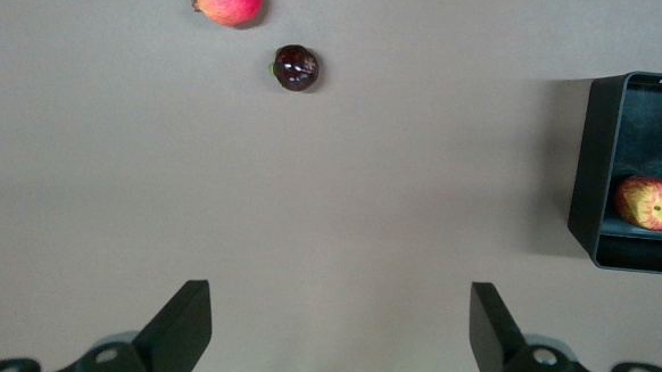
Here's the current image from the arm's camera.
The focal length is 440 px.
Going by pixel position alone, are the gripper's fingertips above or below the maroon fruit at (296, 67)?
below
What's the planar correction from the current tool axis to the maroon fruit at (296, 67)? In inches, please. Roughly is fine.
left 3 in, up 5 in
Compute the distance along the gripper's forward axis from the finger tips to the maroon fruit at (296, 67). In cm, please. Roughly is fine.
41 cm
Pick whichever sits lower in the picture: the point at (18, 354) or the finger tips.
the point at (18, 354)
